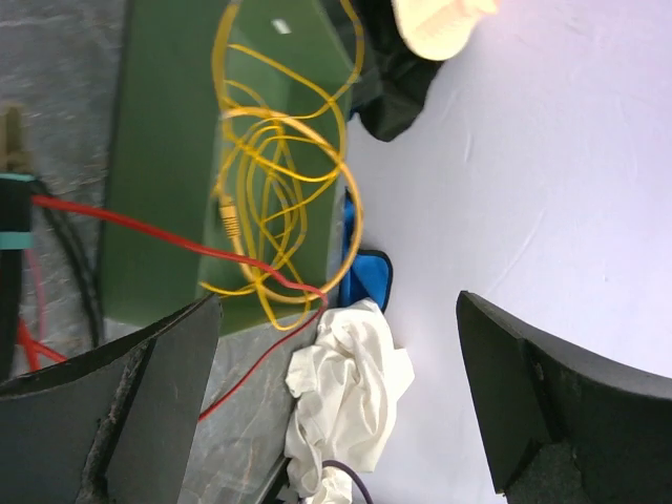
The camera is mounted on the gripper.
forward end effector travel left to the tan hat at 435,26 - 14.0 in
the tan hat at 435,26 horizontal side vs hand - right
